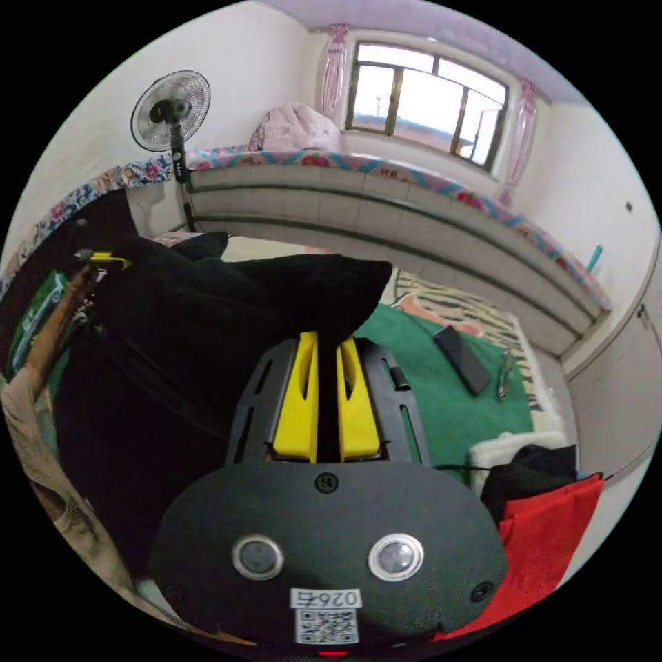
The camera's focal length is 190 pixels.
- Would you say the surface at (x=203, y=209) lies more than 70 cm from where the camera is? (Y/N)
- Y.
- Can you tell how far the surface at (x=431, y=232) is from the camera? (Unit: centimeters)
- 103.4 cm.
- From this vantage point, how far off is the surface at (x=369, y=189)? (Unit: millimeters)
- 970 mm.
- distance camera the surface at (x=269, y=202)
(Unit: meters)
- 1.184 m.
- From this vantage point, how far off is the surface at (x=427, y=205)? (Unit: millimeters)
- 922 mm.
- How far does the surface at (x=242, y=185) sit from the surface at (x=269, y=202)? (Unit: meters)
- 0.274 m.
